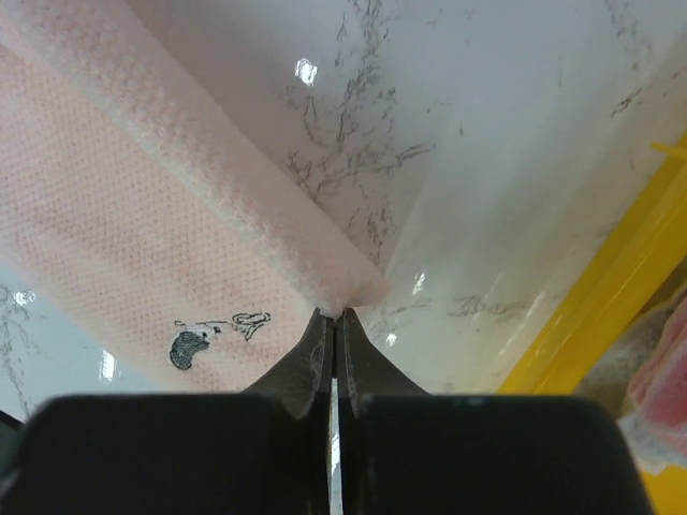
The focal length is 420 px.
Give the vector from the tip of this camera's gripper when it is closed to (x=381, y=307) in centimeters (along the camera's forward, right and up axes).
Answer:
(8.1, 2.4, -0.6)

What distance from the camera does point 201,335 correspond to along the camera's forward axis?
0.264 metres

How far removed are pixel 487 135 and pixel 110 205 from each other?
211 mm

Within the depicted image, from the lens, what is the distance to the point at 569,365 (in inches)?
5.82

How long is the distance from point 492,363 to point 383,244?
8.7cm

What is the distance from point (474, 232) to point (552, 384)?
78mm

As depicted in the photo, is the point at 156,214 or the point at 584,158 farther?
the point at 156,214

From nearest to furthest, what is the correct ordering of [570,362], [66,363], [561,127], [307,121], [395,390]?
[395,390] < [570,362] < [561,127] < [307,121] < [66,363]

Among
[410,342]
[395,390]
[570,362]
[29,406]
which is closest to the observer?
[395,390]

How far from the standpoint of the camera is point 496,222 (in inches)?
7.75

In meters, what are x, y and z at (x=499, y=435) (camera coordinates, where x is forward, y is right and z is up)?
(0.032, 0.012, -0.014)

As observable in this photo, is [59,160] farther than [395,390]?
Yes

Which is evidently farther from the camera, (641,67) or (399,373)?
(641,67)

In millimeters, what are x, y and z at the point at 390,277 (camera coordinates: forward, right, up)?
(222, 26, -10)

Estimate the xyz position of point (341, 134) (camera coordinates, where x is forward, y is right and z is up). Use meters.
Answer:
(0.201, 0.000, 0.059)

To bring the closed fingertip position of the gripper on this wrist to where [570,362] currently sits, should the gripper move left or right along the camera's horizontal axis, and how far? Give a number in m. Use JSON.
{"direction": "right", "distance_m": 0.083}

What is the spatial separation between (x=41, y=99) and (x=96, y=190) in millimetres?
55

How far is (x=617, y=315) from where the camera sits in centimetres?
13.6

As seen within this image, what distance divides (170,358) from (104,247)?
83 mm

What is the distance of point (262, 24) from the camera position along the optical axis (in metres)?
0.192

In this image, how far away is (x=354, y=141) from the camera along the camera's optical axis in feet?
0.658

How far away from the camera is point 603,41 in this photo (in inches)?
6.34

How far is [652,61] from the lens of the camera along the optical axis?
160mm

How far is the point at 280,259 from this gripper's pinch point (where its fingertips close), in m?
0.030

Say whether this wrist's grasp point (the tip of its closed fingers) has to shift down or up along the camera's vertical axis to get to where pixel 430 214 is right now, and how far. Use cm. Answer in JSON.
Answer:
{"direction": "up", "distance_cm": 4.2}

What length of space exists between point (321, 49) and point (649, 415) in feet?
0.608

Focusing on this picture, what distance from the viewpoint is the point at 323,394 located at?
7.7cm
